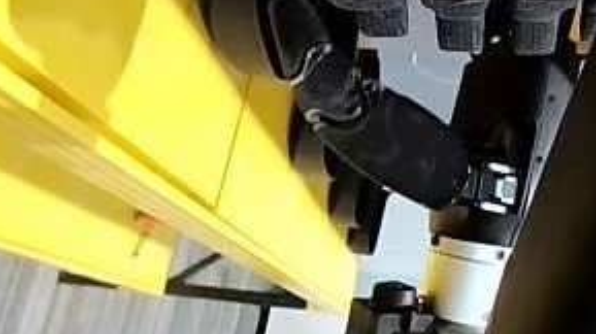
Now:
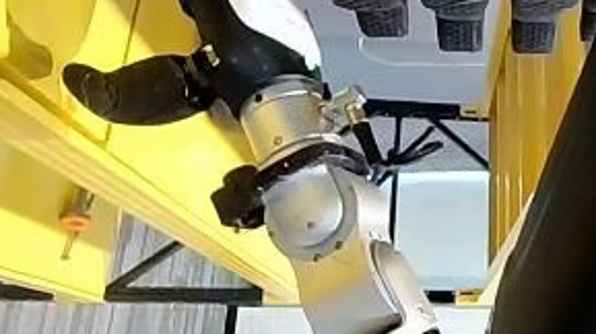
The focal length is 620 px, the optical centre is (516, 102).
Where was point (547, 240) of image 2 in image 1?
on the gripper
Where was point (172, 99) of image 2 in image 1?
moved
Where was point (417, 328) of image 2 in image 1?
out of view
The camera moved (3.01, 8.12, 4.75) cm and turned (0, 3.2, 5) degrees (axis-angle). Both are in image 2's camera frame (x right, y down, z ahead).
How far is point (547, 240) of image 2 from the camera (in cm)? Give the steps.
Same point in image 1: it moves with the camera, so can't triangulate
Estimated depth ≈ 7.1 cm
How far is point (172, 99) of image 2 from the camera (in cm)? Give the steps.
Same point in image 1: it moved, so can't triangulate
Estimated depth ≈ 34.6 cm
